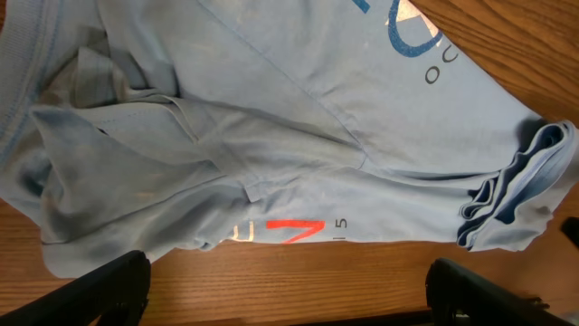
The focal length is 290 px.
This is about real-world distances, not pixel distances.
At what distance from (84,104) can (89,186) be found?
0.175 ft

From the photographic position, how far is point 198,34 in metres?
0.178

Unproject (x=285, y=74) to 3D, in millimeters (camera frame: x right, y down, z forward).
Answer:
(-4, -60, 197)

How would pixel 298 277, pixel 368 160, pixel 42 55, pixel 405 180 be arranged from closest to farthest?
pixel 42 55 < pixel 368 160 < pixel 405 180 < pixel 298 277

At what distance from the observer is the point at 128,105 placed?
16.7 cm

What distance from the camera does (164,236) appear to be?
21.2 centimetres

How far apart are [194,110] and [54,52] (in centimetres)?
8.0

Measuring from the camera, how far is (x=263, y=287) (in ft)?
0.979

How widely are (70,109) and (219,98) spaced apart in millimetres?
83

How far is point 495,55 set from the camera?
0.842 feet

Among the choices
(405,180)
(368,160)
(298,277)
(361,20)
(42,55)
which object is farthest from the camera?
(298,277)

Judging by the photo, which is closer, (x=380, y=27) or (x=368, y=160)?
(x=380, y=27)

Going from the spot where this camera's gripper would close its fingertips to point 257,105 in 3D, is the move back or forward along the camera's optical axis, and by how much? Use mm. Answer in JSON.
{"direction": "forward", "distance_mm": 105}

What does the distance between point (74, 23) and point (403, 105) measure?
0.231m

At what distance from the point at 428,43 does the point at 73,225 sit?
281 millimetres

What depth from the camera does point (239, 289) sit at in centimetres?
28.9

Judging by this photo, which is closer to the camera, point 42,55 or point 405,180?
point 42,55

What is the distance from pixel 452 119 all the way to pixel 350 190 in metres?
0.114

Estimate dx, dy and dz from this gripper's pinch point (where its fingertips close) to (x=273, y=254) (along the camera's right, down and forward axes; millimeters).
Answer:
(-15, 54, 188)

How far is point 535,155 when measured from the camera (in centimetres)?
30.3

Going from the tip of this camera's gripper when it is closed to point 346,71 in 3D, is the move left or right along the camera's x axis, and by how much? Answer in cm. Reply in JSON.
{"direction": "right", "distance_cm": 4.1}

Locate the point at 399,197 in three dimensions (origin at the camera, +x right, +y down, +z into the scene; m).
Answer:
(0.107, 0.033, 0.289)

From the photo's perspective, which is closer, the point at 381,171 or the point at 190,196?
the point at 190,196

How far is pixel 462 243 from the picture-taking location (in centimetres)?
35.6

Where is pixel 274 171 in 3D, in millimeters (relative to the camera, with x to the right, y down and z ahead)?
(-12, 6, 223)

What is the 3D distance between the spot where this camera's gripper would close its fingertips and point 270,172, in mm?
130

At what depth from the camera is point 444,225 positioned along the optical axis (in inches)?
13.16
